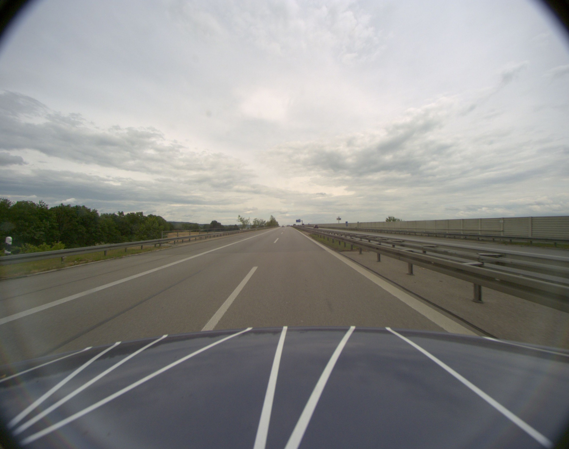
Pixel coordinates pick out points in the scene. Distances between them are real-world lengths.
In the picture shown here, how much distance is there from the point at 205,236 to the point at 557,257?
26.2 m

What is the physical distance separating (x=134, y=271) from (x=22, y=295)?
106 inches

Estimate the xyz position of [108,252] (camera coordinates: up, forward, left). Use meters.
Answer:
(-1.36, 10.44, 9.27)

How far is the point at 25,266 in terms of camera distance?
8772mm

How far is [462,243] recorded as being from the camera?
18614 millimetres

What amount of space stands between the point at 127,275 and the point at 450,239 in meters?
28.5

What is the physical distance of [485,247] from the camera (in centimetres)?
1523

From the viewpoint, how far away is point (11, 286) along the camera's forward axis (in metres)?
6.18

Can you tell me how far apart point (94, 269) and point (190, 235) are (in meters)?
13.5

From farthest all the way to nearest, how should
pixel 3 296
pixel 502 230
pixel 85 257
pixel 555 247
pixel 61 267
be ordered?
pixel 502 230, pixel 555 247, pixel 85 257, pixel 61 267, pixel 3 296

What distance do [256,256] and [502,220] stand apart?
2208 cm

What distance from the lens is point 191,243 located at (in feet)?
62.7

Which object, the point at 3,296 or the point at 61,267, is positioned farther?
the point at 61,267

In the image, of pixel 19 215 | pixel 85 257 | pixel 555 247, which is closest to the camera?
pixel 85 257

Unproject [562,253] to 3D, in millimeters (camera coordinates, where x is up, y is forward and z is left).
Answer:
(-1624, 12328, -17095)

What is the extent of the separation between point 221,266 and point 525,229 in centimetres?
2332

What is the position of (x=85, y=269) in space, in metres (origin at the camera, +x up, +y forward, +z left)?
(-1.83, 8.61, 8.62)

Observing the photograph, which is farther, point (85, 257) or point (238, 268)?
point (85, 257)

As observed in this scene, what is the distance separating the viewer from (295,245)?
15.8 meters

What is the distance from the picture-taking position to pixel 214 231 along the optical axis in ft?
95.1

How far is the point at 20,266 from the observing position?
7028 millimetres

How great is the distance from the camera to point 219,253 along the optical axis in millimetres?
12409
